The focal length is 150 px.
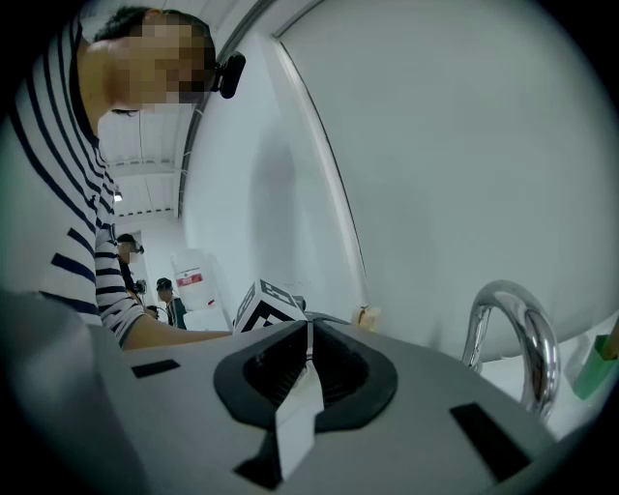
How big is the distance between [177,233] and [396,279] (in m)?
4.041

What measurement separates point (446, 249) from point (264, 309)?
379mm

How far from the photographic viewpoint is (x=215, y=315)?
2.866 ft

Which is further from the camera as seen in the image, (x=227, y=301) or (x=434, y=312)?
(x=227, y=301)

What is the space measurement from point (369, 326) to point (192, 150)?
2153mm

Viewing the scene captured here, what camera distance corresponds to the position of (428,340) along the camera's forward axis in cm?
29.4

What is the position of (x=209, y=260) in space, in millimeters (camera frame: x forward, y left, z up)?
(998, 776, -98)

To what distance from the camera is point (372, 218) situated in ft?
1.195

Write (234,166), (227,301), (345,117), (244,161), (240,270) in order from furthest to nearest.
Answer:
(227,301) → (240,270) → (234,166) → (244,161) → (345,117)

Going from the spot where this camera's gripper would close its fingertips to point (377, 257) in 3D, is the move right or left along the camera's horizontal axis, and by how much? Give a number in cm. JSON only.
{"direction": "right", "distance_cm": 18.8}

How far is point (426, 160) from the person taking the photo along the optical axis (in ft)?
0.834

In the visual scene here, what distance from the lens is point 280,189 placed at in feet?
1.146

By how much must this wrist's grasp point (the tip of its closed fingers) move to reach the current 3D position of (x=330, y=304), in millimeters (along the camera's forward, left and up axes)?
(209, -52, -74)

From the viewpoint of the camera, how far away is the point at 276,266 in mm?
419

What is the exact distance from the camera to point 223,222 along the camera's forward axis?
0.655 m

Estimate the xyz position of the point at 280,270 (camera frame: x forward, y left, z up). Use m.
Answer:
(0.411, 0.086, -0.064)

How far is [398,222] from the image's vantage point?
1.061 ft

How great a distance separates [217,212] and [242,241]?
0.344 meters

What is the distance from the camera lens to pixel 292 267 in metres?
0.371

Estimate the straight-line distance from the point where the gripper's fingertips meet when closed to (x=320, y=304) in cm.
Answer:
24.1

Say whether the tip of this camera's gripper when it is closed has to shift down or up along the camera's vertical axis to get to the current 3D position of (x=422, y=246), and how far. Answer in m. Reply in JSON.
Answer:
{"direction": "up", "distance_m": 0.057}

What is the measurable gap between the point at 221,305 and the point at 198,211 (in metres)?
0.853

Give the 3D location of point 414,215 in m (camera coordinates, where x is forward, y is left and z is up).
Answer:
(0.297, -0.244, 0.077)

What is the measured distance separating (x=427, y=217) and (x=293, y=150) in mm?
350

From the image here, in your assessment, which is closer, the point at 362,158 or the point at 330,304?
the point at 330,304

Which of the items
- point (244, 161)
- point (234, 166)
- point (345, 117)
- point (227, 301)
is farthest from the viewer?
point (227, 301)

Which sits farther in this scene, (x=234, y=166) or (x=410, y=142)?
(x=234, y=166)
